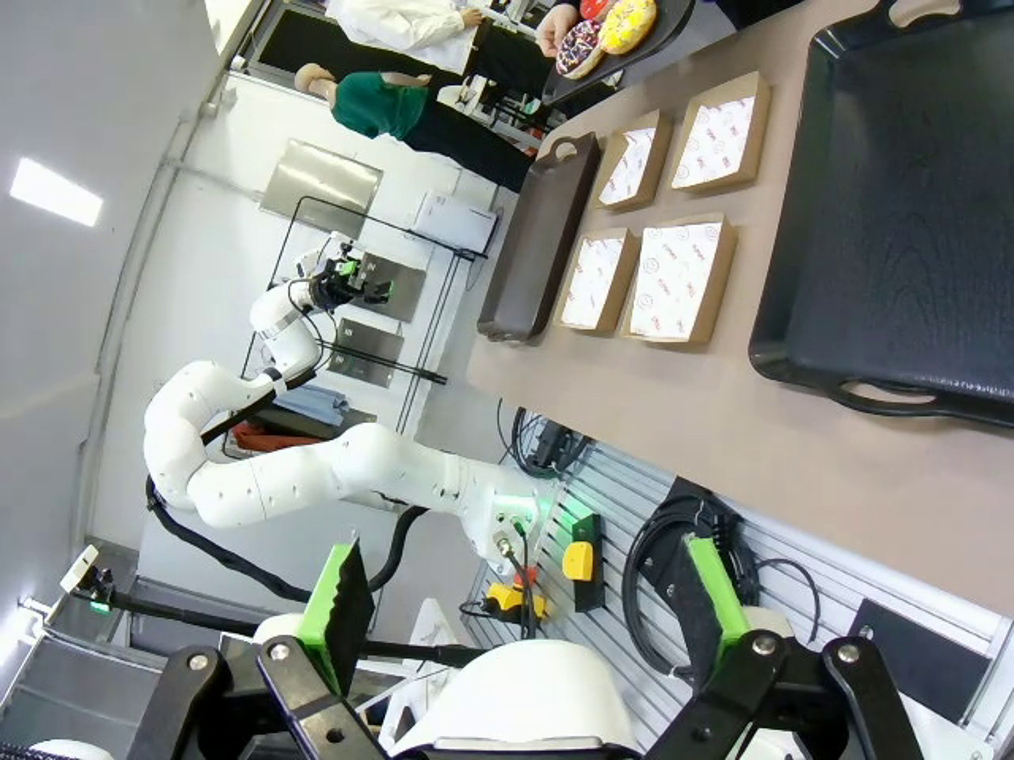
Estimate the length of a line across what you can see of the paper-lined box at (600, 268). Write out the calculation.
Real span ≈ 14.7 cm
Edge pixels: (582, 330), (613, 230)
Apparent span = sqrt((613 - 582)^2 + (330 - 230)^2) = 105 px
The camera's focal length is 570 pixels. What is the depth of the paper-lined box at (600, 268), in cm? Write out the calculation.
Distance from the camera = focal length * real span / apparent span = 570 * 14.7 / 105 = 79.8 cm
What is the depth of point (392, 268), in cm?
432.2
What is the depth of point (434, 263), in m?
4.419
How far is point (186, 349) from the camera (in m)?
3.734
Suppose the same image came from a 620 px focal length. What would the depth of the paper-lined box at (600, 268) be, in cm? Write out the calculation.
Distance from the camera = focal length * real span / apparent span = 620 * 14.7 / 105 = 86.8 cm
